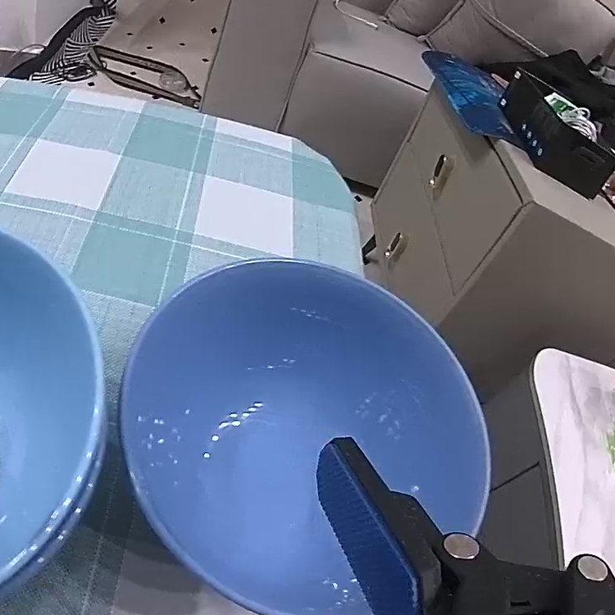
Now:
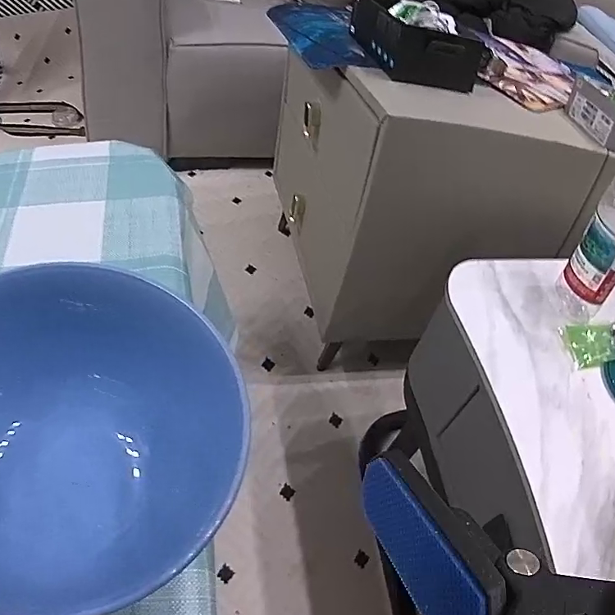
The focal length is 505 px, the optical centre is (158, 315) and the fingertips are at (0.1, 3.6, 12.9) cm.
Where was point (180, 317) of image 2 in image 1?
[433, 351]
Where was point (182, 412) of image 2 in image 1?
[413, 435]
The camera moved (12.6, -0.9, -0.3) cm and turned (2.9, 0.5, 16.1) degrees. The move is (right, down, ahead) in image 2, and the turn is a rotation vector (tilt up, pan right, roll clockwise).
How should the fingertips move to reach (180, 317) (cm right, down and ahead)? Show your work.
Match in image 1: (433, 351)
Lens distortion: too large to triangulate
Depth by eye ≈ 22.4 cm
Right of the camera = (x − centre x) × depth / focal length = (180 − 158) × 22.4 / 505 = 1.0 cm
Down from the camera = (y − centre y) × depth / focal length = (317 − 315) × 22.4 / 505 = 0.1 cm
From the fingertips = (right, down, depth) − fingertips = (1.0, 0.1, 22.4) − (0.1, 3.6, 12.9) = (0.9, -3.5, 9.5) cm
Would closing now pinch that exact spot? no
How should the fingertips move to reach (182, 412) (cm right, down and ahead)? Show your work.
Match in image 1: (413, 435)
Lens distortion: too large to triangulate
Depth by eye ≈ 22.3 cm
Right of the camera = (x − centre x) × depth / focal length = (182 − 158) × 22.3 / 505 = 1.1 cm
Down from the camera = (y − centre y) × depth / focal length = (412 − 315) × 22.3 / 505 = 4.3 cm
From the fingertips = (right, down, depth) − fingertips = (1.1, 4.3, 22.3) − (0.1, 3.6, 12.9) = (1.0, 0.7, 9.4) cm
Would closing now pinch that exact spot? no
